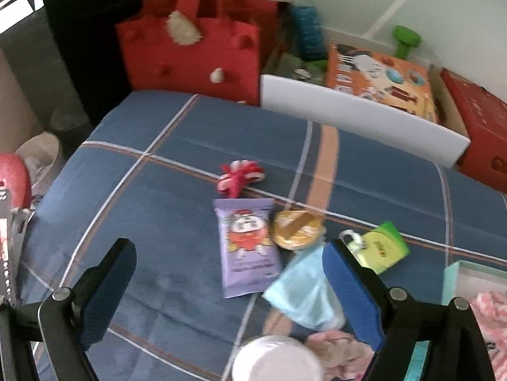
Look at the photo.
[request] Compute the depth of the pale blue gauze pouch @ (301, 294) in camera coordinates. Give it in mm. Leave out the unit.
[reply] 211
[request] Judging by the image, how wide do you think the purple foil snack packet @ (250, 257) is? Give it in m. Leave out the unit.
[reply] 0.054
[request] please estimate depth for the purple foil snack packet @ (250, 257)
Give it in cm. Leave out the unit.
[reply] 24.5
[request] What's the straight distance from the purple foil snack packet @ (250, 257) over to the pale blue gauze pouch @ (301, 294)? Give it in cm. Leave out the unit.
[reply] 6.4
